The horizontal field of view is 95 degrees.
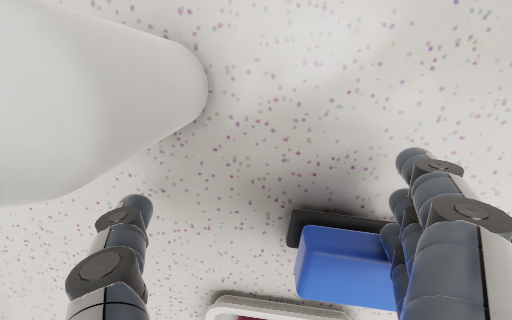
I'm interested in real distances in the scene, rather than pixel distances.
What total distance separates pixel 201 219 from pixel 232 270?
55 millimetres

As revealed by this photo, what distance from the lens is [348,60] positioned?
0.138 meters

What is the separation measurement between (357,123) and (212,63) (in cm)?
9.8

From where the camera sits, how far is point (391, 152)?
0.509ft

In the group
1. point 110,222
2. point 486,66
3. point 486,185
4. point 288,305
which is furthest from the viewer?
point 288,305

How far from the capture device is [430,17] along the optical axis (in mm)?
128

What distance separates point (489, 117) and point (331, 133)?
0.094 m

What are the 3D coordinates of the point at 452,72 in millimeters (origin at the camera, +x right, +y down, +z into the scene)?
(114, -51, 137)

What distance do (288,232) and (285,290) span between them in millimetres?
68

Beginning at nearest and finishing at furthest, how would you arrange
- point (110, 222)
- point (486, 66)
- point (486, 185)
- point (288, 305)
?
1. point (110, 222)
2. point (486, 66)
3. point (486, 185)
4. point (288, 305)

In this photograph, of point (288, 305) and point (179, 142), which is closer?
point (179, 142)

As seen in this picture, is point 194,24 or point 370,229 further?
point 370,229

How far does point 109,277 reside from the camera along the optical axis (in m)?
0.078

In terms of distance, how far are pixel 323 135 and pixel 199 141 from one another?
3.29 inches

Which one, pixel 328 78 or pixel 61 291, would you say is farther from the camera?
pixel 61 291

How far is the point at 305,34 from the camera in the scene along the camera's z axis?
0.443 feet

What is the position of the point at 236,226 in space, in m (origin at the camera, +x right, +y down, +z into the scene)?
(-0.015, 0.052, 0.184)

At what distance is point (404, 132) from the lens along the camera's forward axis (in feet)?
0.493

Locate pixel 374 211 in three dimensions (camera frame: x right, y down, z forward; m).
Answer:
(0.086, 0.037, 0.171)

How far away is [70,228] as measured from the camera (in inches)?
7.71

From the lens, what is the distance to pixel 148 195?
18.0 centimetres

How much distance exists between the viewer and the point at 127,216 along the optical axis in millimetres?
113

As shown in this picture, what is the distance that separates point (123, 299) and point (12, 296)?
26.9cm
